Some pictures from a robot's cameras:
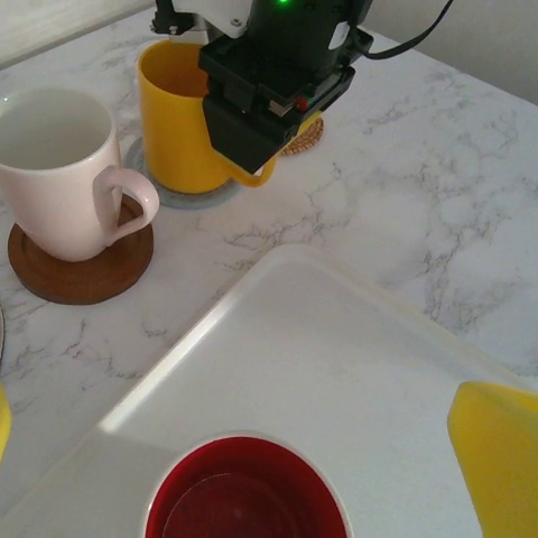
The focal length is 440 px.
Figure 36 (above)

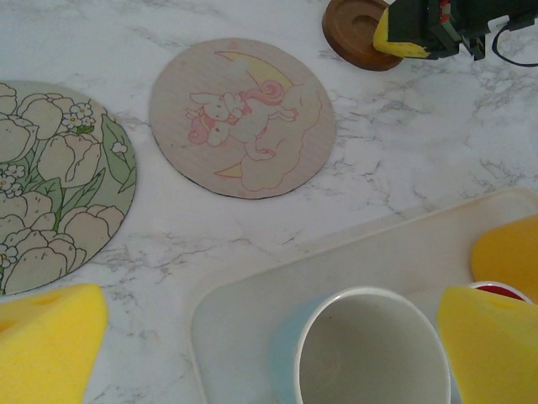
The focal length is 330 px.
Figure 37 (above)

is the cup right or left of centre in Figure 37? right
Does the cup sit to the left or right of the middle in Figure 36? left
